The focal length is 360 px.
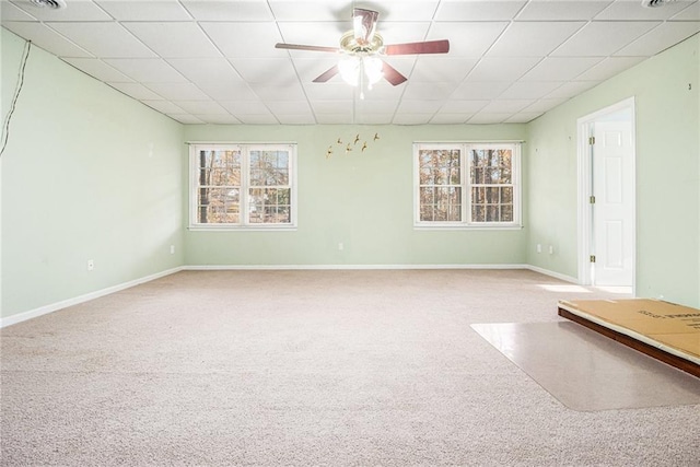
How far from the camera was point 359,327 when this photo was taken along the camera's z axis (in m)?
2.93

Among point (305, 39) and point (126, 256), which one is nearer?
point (305, 39)

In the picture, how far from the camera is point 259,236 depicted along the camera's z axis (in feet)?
21.2

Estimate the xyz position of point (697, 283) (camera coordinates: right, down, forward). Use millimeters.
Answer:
(3137, 455, 3238)

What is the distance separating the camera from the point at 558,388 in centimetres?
183

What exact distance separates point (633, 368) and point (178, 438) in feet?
7.93

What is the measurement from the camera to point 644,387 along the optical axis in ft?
6.01

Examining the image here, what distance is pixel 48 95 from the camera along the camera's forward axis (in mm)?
3518

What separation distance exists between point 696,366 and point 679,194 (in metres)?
2.21

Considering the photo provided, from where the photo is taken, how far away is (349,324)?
3.02m

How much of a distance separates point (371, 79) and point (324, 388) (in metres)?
2.54

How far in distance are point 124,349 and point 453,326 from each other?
2.43 metres

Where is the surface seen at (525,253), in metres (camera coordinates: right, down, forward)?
(3.16, 0.35, 6.45)

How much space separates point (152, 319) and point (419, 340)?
7.65 feet

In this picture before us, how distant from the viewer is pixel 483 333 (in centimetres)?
275

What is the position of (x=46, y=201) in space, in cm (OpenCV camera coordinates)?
(-294, -31, 347)

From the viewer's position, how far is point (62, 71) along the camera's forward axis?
371cm

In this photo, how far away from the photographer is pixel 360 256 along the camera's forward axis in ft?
21.2

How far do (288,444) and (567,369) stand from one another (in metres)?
1.66

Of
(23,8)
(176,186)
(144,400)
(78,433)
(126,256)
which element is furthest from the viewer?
(176,186)

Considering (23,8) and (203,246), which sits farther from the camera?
(203,246)

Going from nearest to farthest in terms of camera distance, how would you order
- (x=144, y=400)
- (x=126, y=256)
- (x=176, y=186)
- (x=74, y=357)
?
(x=144, y=400), (x=74, y=357), (x=126, y=256), (x=176, y=186)

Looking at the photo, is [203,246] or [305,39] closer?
[305,39]
